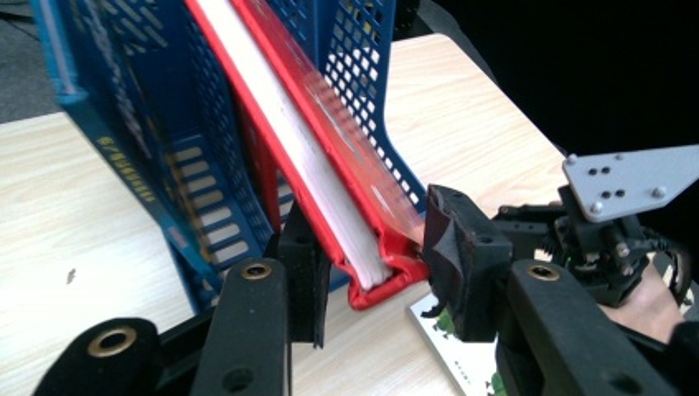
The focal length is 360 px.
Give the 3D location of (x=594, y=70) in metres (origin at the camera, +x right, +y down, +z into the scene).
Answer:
(0.797, -0.414, 1.153)

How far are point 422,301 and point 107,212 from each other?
361 millimetres

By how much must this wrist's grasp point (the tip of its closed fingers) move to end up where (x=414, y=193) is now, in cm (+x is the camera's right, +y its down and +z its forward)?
(6.3, -1.2, 28.4)

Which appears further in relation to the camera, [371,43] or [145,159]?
[371,43]

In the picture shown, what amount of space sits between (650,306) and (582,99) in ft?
4.028

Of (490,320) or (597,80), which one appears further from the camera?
(597,80)

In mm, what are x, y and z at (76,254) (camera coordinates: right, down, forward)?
(-277, 58, 361)

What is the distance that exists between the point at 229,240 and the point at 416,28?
4.893ft

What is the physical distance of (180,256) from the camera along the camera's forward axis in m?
0.362

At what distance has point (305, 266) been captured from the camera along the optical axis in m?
0.078

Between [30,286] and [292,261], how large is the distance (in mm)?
398

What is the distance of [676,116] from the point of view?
39.61 inches

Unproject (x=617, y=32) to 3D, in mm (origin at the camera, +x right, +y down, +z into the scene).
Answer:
(808, -498, 1068)

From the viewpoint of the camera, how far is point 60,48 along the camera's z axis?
116mm

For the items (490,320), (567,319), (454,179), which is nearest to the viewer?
(567,319)

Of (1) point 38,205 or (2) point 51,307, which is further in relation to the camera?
(1) point 38,205

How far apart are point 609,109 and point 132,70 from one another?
1342 mm

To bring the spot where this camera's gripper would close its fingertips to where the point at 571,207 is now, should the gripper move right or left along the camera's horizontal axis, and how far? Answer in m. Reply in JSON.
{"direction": "right", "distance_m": 0.134}

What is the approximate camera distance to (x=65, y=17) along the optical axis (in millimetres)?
129

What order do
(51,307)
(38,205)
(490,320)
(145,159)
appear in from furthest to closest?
(38,205)
(51,307)
(145,159)
(490,320)

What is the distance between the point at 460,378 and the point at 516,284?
0.359 meters

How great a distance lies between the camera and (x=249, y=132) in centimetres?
28.6

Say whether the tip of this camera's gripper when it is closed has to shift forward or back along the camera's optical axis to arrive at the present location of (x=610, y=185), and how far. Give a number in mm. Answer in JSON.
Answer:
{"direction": "forward", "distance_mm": 99}

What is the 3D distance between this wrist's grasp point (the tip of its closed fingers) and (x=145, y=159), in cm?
13.0

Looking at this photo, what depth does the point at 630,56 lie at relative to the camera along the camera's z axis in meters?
1.057

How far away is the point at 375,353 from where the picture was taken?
37.3 cm

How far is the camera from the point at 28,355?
1.024 ft
